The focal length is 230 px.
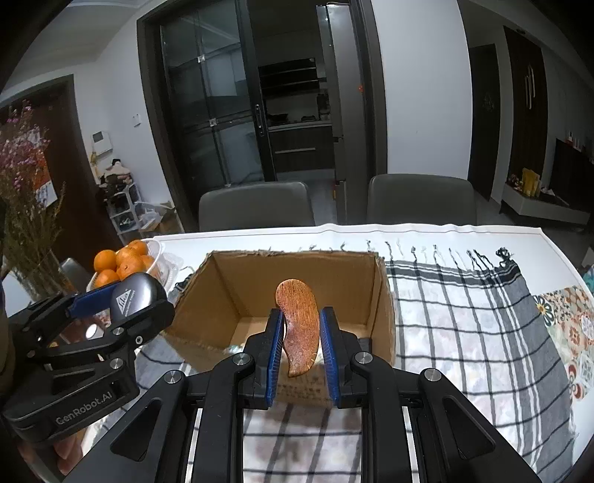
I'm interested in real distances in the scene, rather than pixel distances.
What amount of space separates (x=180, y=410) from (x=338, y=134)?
1604mm

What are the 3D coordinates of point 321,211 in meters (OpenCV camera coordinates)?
(0.216, -0.445, 2.278)

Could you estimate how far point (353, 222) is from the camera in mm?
1767

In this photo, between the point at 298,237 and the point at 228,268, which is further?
the point at 298,237

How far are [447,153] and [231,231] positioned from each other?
1325mm

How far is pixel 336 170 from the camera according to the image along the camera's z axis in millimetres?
1541

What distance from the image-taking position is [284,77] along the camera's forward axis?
2518mm

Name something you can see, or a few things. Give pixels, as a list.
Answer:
- patterned mat (568, 327)

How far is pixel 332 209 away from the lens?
2.294m

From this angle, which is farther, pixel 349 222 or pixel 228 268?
pixel 349 222

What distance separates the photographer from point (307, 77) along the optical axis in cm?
251.1

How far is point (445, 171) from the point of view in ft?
3.857

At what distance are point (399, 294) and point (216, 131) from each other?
150.9 cm

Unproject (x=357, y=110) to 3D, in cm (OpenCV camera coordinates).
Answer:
(37.4, -94.6, 124.3)

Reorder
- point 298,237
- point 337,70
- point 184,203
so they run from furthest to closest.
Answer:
point 184,203 → point 337,70 → point 298,237

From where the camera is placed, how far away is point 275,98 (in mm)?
2863

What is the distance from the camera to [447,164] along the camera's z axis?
114.4cm

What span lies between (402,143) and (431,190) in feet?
2.464
